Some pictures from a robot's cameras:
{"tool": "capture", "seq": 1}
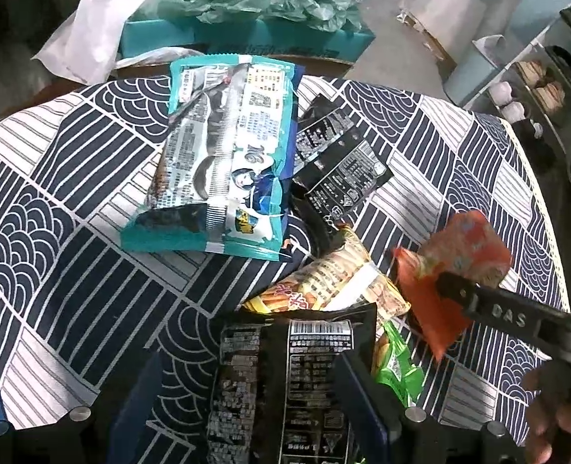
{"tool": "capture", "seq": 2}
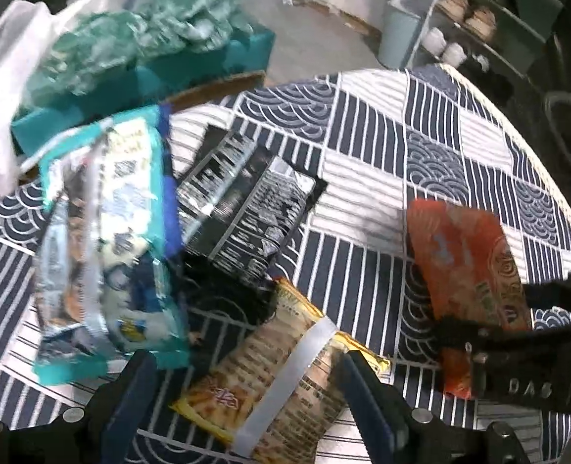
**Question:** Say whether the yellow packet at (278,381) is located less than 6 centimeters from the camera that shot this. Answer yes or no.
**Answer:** no

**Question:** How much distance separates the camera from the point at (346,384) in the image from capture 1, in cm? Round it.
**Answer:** 9

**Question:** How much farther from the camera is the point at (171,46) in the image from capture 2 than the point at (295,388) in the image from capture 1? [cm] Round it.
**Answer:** 13

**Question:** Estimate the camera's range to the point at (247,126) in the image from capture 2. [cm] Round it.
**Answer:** 22

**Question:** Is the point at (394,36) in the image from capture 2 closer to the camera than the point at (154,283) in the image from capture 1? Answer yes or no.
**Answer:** no

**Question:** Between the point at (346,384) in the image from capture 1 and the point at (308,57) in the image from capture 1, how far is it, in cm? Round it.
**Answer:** 41

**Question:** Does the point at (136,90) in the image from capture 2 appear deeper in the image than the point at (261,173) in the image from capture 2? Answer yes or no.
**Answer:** yes

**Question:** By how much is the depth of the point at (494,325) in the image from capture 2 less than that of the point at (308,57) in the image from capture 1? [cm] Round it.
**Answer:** 24

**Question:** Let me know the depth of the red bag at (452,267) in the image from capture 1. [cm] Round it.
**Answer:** 22

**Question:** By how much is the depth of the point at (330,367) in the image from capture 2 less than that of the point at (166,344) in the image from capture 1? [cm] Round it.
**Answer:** 3

